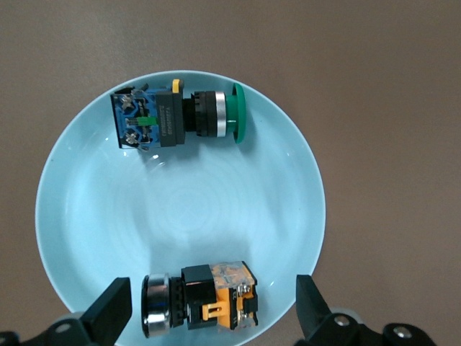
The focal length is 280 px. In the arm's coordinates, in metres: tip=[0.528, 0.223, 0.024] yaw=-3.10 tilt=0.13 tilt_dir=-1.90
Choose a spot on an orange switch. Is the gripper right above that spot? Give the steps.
Orange switch: pixel (198, 297)
Going straight down, the gripper lands at: (215, 278)
Offset right in the picture ~ -0.010 m
Offset up in the picture ~ -0.009 m
Picture right, in the arm's axes = (cos(yaw), sin(yaw)) = (cos(-3.10), sin(-3.10)) = (-0.999, -0.042)
Picture up, in the arm's axes = (-sin(yaw), cos(yaw)) = (0.042, -0.999)
Move = offset right * picture right + offset up * picture up = -0.010 * (-0.999, -0.042) + (-0.009) * (0.042, -0.999) = (0.010, 0.009) m
Target = tip + move = (0.528, 0.223) + (0.010, 0.009) = (0.538, 0.232) m
Length of the move = sqrt(0.010**2 + 0.009**2) = 0.013 m
Lined up (within 0.02 m)? 0.013 < 0.02, so yes
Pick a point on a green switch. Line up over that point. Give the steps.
Green switch: pixel (176, 116)
Going straight down, the gripper lands at: (215, 278)
Offset right in the picture ~ -0.021 m
Offset up in the picture ~ 0.098 m
Picture right, in the arm's axes = (cos(yaw), sin(yaw)) = (cos(-3.10), sin(-3.10)) = (-0.999, -0.042)
Picture up, in the arm's axes = (-sin(yaw), cos(yaw)) = (0.042, -0.999)
Move = offset right * picture right + offset up * picture up = -0.021 * (-0.999, -0.042) + 0.098 * (0.042, -0.999) = (0.025, -0.097) m
Target = tip + move = (0.528, 0.223) + (0.025, -0.097) = (0.553, 0.126) m
Length of the move = sqrt(0.025**2 + (-0.097)**2) = 0.100 m
Lined up already (within 0.02 m)? 0.100 >= 0.02, so no
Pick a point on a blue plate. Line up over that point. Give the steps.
Blue plate: pixel (87, 144)
Going straight down, the gripper lands at: (215, 278)
Offset right in the picture ~ -0.086 m
Offset up in the picture ~ 0.086 m
Picture right, in the arm's axes = (cos(yaw), sin(yaw)) = (cos(-3.10), sin(-3.10)) = (-0.999, -0.042)
Picture up, in the arm's axes = (-sin(yaw), cos(yaw)) = (0.042, -0.999)
Move = offset right * picture right + offset up * picture up = -0.086 * (-0.999, -0.042) + 0.086 * (0.042, -0.999) = (0.090, -0.082) m
Target = tip + move = (0.528, 0.223) + (0.090, -0.082) = (0.618, 0.141) m
Length of the move = sqrt(0.090**2 + (-0.082)**2) = 0.122 m
Lined up already (within 0.02 m)? 0.122 >= 0.02, so no
